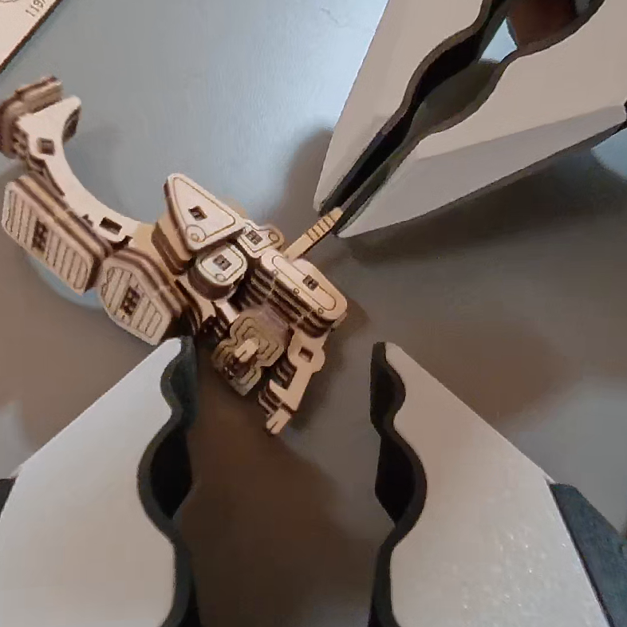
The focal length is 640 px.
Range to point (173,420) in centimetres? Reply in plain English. Somewhere near 10.3 cm.
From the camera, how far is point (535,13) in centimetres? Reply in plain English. 20.5 cm or so.
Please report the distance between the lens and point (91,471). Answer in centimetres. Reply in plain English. Close to 9.1 cm.
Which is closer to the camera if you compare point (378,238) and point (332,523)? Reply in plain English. Point (332,523) is closer to the camera.
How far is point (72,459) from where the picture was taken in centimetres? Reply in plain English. It's 9.4 cm away.
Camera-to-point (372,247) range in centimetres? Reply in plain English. Close to 19.6 cm.
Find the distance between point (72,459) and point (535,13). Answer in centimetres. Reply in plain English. Estimated: 18.3 cm.
